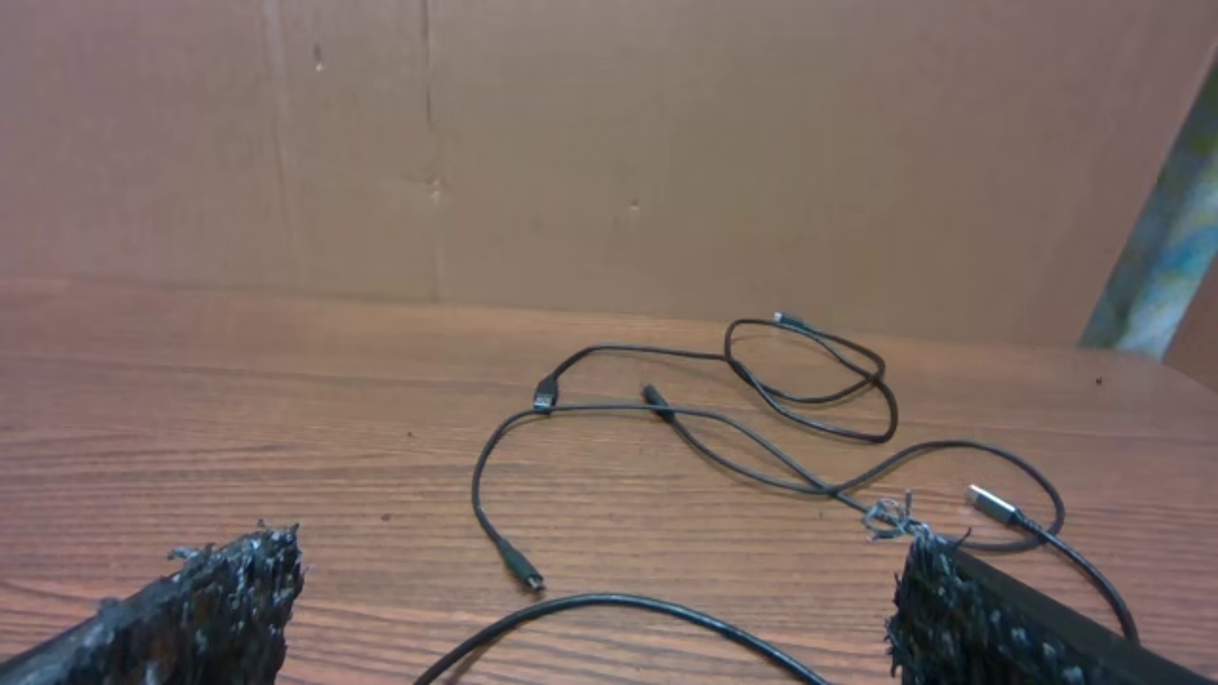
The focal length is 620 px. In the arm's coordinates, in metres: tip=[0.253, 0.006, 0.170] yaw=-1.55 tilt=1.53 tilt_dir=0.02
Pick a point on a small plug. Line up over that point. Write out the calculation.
Small plug: at (522, 569)
Where the gripper would land: below the picture
Offset right in the picture ≈ -0.033 m
Offset up in the picture ≈ 0.160 m
Picture right, in the arm's axes = (cos(yaw), sin(yaw)) = (cos(-1.55), sin(-1.55)) = (0.021, -1.000)
Picture up, in the arm's axes = (-sin(yaw), cos(yaw)) = (1.000, 0.021)
Move = offset right * picture right + offset up * picture up = -0.033 * (0.021, -1.000) + 0.160 * (1.000, 0.021) = (0.159, 0.036) m
New position = tip + move = (0.253, 0.006) + (0.159, 0.036) = (0.412, 0.042) m
Distance to move = sqrt(0.159^2 + 0.036^2) = 0.163 m
Lined up to begin with (within 0.02 m)? 0.163 >= 0.02, so no
